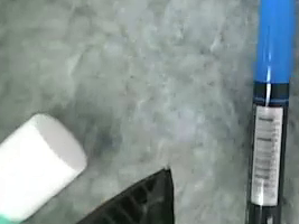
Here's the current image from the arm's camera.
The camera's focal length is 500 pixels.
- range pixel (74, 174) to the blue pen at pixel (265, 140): 55 mm
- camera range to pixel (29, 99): 154 mm
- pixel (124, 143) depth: 154 mm
